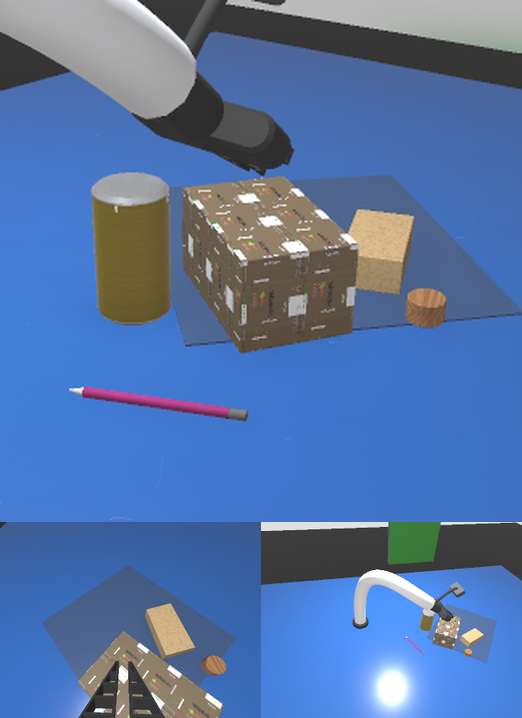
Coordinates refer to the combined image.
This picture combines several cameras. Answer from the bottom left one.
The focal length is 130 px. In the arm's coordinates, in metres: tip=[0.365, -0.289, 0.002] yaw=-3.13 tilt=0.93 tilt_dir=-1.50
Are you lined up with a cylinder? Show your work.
Cylinder: at (213, 665)
Spot straight below the gripper: (124, 668)
Error right in the picture ≈ 0.163 m
Error up in the picture ≈ 0.018 m
Picture right, in the arm's axes = (cos(yaw), sin(yaw)) = (cos(-3.13), sin(-3.13)) = (-1.000, -0.012)
Picture up, in the arm's axes = (-sin(yaw), cos(yaw)) = (0.012, -1.000)
Move = error right * picture right + error up * picture up = 0.163 * (-1.000, -0.012) + 0.018 * (0.012, -1.000) = (-0.163, -0.020) m
New position = tip + move = (0.365, -0.289) + (-0.163, -0.020) = (0.202, -0.309) m
Length of the move = sqrt((-0.163)^2 + (-0.020)^2) = 0.164 m
Lined up (within 0.02 m)? 0.164 >= 0.02, so no
